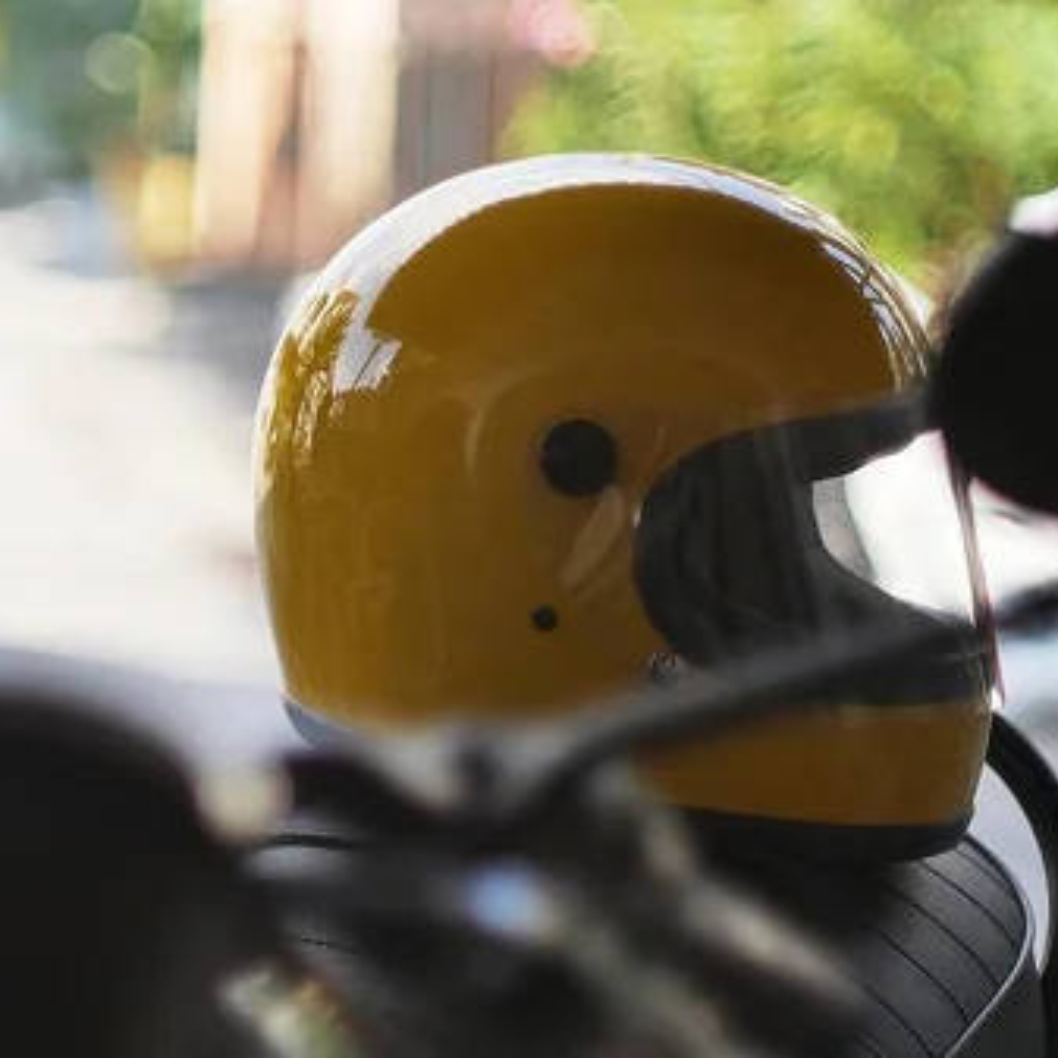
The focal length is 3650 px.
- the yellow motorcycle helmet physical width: 0.8 feet
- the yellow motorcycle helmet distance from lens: 4.7 feet
